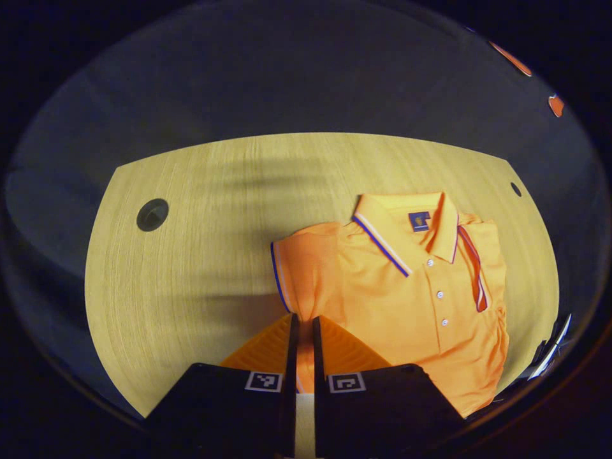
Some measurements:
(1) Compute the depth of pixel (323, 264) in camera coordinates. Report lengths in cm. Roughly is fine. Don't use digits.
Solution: twenty centimetres
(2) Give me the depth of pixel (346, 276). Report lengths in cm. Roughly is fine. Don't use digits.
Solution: twenty-one centimetres
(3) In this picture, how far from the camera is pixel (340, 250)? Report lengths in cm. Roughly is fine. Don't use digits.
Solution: twenty-two centimetres
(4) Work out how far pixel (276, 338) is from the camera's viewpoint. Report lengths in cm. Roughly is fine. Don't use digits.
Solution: eleven centimetres
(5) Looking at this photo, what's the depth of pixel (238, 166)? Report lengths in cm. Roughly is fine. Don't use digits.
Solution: twenty-seven centimetres
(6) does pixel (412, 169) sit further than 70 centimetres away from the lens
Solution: no
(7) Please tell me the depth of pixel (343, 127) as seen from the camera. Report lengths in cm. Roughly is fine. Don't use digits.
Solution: thirty-one centimetres
